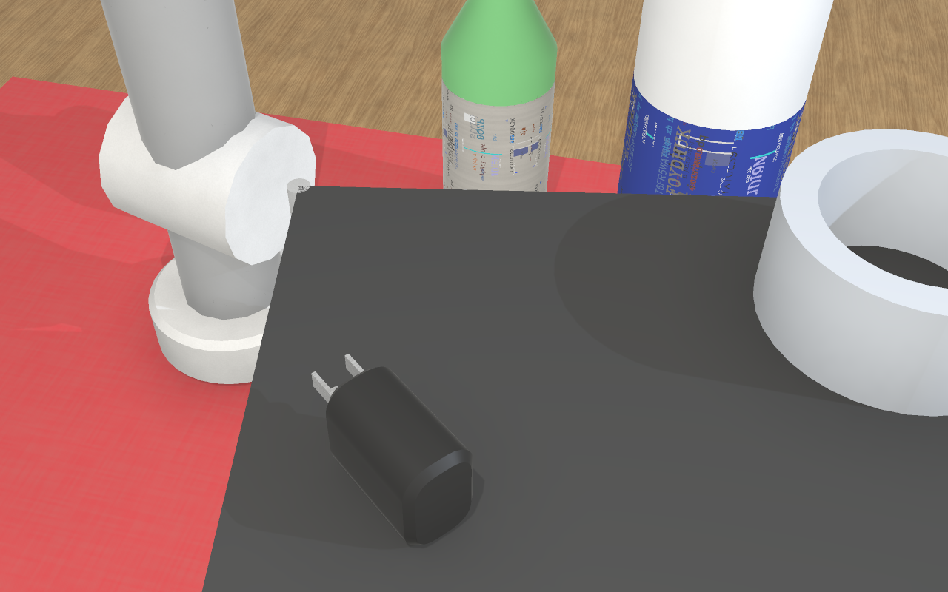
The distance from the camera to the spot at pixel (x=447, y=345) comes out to 38 cm.
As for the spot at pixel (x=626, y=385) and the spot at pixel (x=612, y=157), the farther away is the spot at pixel (x=612, y=157).
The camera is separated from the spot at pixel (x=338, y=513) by 33 cm.
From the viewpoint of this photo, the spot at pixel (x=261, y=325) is 57 cm away.
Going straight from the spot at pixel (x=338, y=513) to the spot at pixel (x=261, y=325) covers 26 cm.
